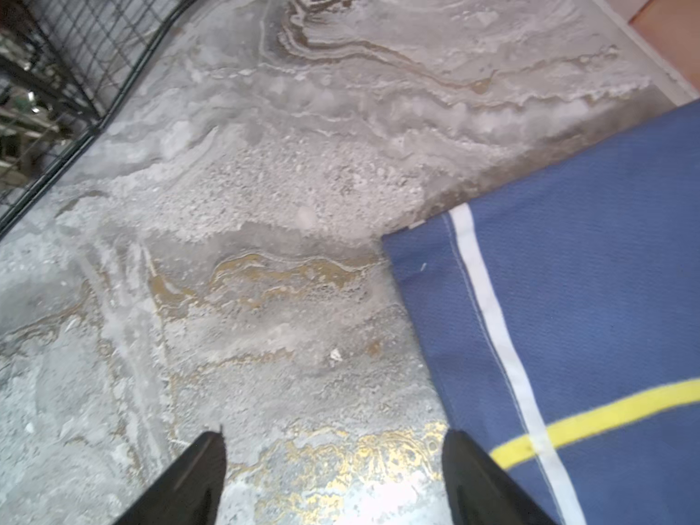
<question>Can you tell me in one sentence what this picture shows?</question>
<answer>A blue cloth with a white stripe and a yellow stripe lies on a worn, mottled grey surface, with part of a dark wire mesh object in the top left corner and two dark gripper fingers at the bottom edge.</answer>
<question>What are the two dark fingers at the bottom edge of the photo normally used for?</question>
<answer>They are normally used for gripping and picking up objects.</answer>
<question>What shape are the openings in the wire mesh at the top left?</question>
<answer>Small and roughly four-sided, like a grid</answer>
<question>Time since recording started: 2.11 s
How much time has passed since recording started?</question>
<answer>2.11 s</answer>
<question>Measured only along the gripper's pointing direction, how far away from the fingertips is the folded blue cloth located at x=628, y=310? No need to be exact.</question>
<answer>~5 cm</answer>
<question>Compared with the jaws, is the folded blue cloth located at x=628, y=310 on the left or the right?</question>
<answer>right</answer>
